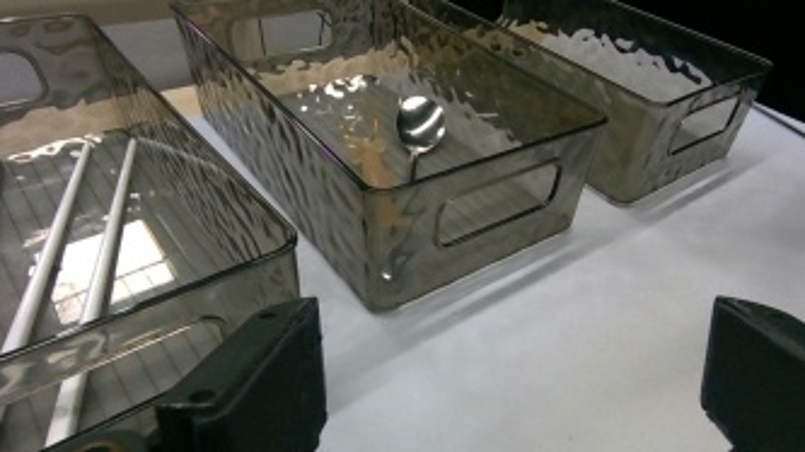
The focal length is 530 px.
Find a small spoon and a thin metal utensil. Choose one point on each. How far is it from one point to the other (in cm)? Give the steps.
Small spoon: pixel (421, 114), depth ≈ 37.0 cm
Thin metal utensil: pixel (61, 412), depth ≈ 20.3 cm
Difference in the image plane ≈ 21.2 cm
Depth difference = 37.0 - 20.3 = 16.7 cm
Distance = √(difference in the image plane² + depth difference²) = √(21.2² + 16.7²) = 27.0 cm
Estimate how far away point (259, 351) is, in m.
0.076
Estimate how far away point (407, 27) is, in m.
0.405
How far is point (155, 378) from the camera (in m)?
0.225
